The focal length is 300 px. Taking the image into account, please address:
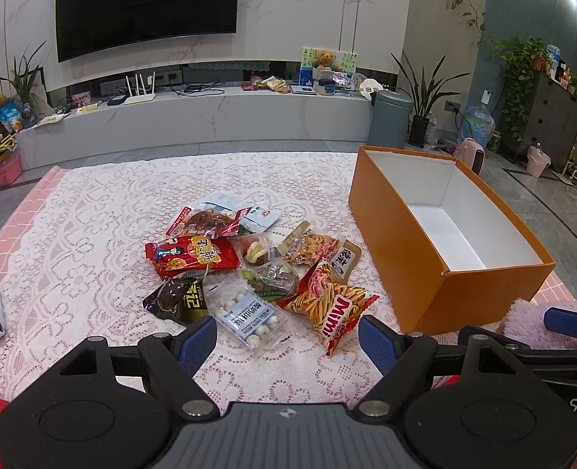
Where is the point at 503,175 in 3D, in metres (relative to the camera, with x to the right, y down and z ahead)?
(1.618, -0.468, 1.800)

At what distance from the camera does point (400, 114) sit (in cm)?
157.1

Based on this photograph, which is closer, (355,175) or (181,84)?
(355,175)

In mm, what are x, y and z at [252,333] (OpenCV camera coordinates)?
(-39, 105, 305)

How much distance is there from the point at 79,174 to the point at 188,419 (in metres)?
0.756

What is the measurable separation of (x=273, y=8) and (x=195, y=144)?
99.6 centimetres

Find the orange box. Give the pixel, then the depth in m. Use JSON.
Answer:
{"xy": [403, 258], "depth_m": 0.337}

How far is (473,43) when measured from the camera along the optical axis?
5.476ft

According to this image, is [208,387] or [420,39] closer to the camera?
[208,387]

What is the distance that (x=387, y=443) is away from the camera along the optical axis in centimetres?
4.8

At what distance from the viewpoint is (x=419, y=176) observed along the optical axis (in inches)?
19.84

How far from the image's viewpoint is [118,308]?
0.319 m

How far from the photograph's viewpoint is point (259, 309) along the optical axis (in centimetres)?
32.5

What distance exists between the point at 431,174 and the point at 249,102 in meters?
1.383

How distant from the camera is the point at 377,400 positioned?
0.061 m

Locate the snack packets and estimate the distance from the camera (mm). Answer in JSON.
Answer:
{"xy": [254, 270], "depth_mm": 339}

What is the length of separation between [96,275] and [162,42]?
5.684 ft

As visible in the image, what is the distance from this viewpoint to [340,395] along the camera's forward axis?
0.268m

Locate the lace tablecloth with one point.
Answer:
(85, 242)

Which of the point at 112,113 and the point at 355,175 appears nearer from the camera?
the point at 355,175
